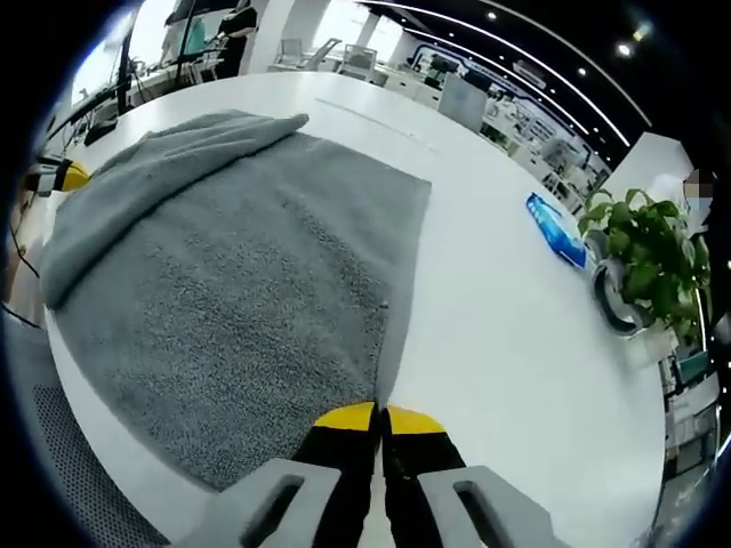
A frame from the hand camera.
Between point [242, 230] and the towel at [230, 285], the one closer to the camera is the towel at [230, 285].
The distance from the camera to the blue packet at [556, 227] comes out to 14 inches.
Comparing how far point [513, 234] and point [185, 328] are from the camera, the farther is point [513, 234].
The distance between the lens and point [536, 177] is 74 inches.
Point [308, 399] has a depth from the camera of 4 inches.
